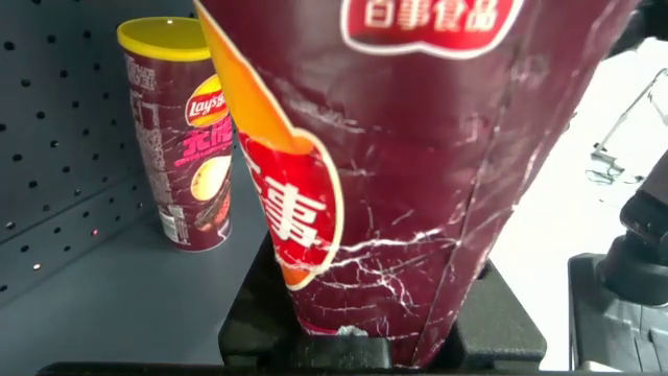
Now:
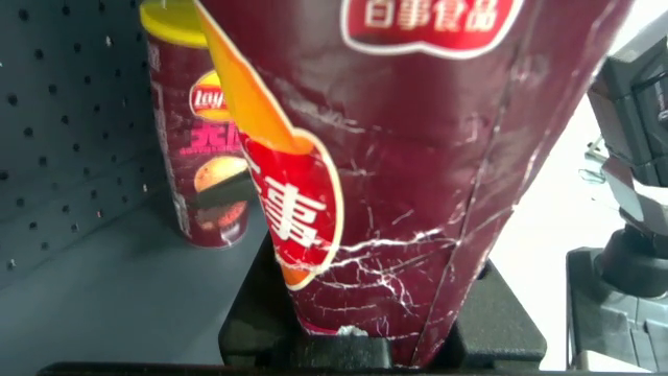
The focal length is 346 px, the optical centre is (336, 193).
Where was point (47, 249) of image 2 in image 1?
[40, 270]
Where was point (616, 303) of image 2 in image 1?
[619, 311]
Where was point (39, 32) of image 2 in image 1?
[25, 62]
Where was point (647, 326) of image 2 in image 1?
[652, 335]
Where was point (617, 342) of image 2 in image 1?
[620, 351]
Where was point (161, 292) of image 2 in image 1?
[151, 311]
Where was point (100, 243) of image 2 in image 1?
[93, 263]
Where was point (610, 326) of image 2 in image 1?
[613, 335]
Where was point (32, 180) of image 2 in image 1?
[23, 204]
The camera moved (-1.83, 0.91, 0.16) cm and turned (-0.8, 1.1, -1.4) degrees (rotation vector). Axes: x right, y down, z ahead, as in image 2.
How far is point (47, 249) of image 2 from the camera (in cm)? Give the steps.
Match in image 1: (40, 270)
Lens distortion: small
Corrected for the turn = (40, 270) rotated by (0.8, -1.1, 1.4) degrees = (27, 259)
Disparity in x = 27 - 47 = -20 px
Pixels from centre = 27 - 336 = -309 px
Depth = (focal length * move right - pixels from centre * move ahead) / disparity = (346 * (-1.83) - (-309) * 0.16) / (-20) = (-633.18 - (-49.44)) / (-20) = -583.74 / (-20) = 29.2 cm
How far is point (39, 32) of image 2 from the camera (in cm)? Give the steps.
Match in image 1: (25, 62)
Lens distortion: small
Corrected for the turn = (25, 62) rotated by (0.8, -1.1, 1.4) degrees = (14, 46)
Disparity in x = 14 - 39 = -25 px
Pixels from centre = 14 - 336 = -322 px
Depth = (focal length * move right - pixels from centre * move ahead) / disparity = (346 * (-1.83) - (-322) * 0.16) / (-25) = (-633.18 - (-51.52)) / (-25) = -581.66 / (-25) = 23.3 cm
